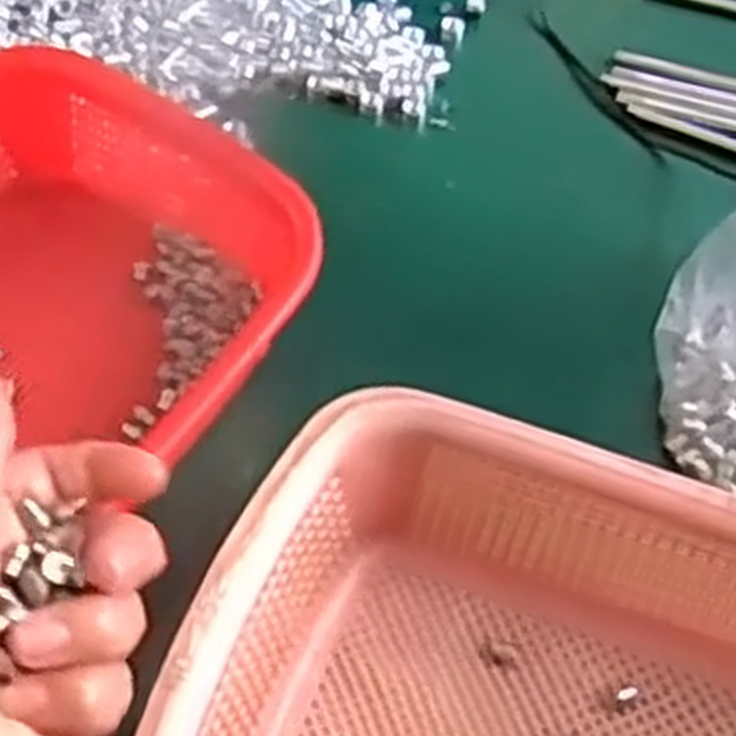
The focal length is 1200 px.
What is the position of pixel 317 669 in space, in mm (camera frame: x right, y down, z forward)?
(-20, 109, 456)

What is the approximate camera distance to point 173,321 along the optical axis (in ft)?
1.736

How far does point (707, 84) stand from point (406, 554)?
31.4 centimetres

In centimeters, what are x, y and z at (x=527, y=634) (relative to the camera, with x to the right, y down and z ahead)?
(5.8, 9.8, 47.4)

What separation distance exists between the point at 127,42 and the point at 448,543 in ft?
1.087

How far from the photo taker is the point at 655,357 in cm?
53.6

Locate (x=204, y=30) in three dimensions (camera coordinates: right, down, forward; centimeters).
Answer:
(-9.0, -18.7, 64.8)

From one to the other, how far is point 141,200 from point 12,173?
0.066m

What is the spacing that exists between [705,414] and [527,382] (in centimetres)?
7.8

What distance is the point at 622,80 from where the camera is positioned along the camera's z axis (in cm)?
64.6

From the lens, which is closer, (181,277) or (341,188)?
(181,277)

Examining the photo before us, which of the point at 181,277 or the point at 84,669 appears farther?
the point at 181,277

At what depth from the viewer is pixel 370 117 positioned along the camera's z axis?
2.086 feet

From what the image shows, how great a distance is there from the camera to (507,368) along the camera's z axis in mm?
560

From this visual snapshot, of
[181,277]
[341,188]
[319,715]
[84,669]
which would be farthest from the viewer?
[341,188]

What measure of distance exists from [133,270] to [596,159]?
0.240 meters

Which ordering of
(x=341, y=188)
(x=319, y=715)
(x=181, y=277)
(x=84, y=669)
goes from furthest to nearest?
(x=341, y=188)
(x=181, y=277)
(x=319, y=715)
(x=84, y=669)

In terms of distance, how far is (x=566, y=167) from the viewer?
2.013 feet

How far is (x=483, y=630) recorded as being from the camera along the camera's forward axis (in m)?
0.474

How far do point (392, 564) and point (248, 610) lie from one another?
87mm

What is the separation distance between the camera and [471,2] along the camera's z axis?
0.676 m

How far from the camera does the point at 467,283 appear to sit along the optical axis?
0.586 metres
